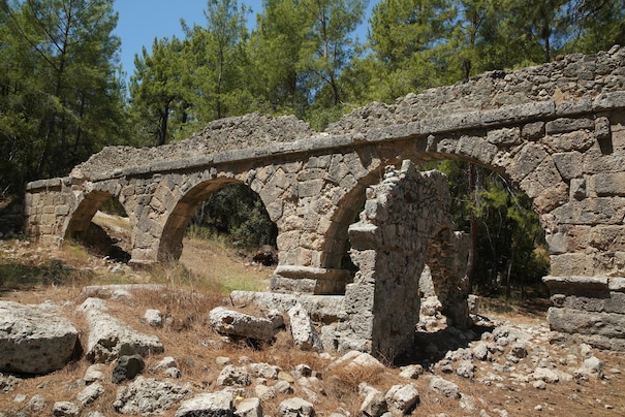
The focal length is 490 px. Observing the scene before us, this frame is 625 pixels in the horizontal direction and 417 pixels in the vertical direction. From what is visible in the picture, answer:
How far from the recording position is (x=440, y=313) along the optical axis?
7.88 metres

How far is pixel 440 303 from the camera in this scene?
791cm

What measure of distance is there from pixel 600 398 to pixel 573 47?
822 cm

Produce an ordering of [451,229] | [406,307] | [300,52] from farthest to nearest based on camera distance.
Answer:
[300,52], [451,229], [406,307]

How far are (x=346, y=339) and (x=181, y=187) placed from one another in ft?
21.3

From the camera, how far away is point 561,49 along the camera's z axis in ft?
38.7

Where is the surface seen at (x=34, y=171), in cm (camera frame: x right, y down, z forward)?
(-998, -132, 1761)

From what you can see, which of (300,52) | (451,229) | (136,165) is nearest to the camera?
(451,229)

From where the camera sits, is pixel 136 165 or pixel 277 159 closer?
pixel 277 159

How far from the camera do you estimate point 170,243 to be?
10996 millimetres

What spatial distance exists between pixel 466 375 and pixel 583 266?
2140mm

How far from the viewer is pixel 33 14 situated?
16.7 metres

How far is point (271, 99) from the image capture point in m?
19.9

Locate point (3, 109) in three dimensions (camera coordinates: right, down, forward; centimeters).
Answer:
(-1069, -342, 1697)

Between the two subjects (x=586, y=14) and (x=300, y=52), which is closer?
(x=586, y=14)

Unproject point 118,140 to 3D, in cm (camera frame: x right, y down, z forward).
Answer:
(-787, -274, 1988)

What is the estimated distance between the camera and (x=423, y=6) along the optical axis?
48.1ft

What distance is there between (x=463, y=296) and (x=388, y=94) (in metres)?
6.70

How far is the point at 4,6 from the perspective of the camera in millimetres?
16630

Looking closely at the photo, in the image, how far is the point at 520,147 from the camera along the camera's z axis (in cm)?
667

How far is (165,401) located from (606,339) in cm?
508

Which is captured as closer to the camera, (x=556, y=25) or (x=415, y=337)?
(x=415, y=337)

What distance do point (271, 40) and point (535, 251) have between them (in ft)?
40.7
